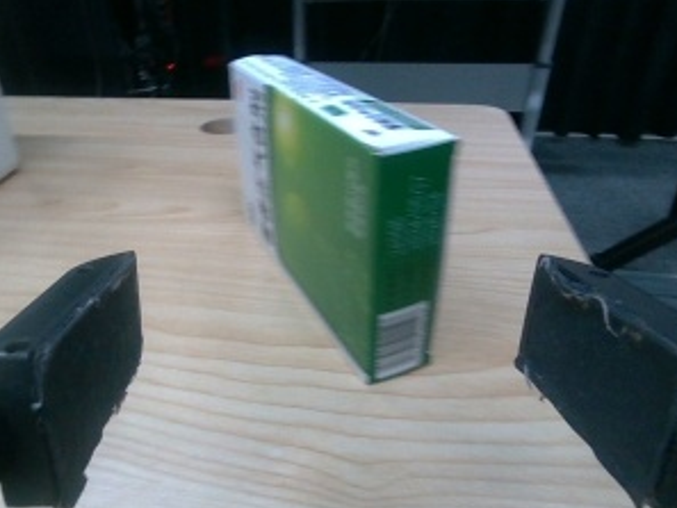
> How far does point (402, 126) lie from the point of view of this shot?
Roughly 16.1 cm from the viewpoint.
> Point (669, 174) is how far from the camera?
I'd say 167.4 cm.
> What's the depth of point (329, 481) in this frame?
Maybe 15.8 cm.
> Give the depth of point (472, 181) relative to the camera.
I'd estimate 34.6 cm.
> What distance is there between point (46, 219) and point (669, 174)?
About 185.0 cm, straight-line.
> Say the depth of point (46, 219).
It's 29.6 cm away.
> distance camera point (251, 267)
Roughly 25.7 cm from the viewpoint.
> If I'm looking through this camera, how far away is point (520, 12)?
It's 136.8 cm away.
